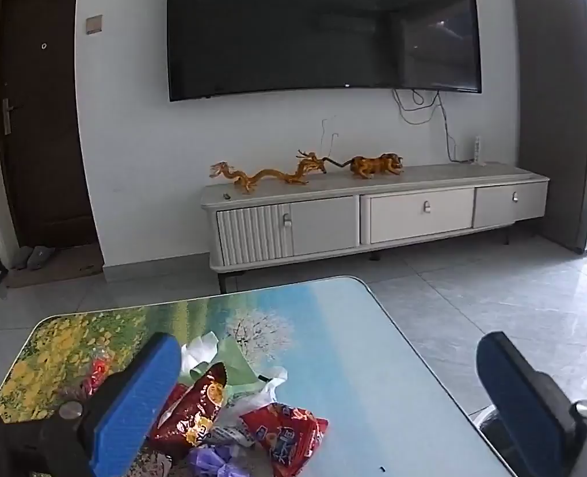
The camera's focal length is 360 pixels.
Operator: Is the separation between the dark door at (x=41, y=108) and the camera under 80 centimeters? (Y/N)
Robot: N
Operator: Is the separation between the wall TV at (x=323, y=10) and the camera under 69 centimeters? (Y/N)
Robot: N
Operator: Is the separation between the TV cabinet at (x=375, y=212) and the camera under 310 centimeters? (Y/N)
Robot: Y
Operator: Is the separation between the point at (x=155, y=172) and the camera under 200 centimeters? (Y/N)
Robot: Y
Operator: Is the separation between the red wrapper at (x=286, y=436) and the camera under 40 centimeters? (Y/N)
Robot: Y
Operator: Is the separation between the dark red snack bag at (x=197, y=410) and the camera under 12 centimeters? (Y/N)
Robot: N
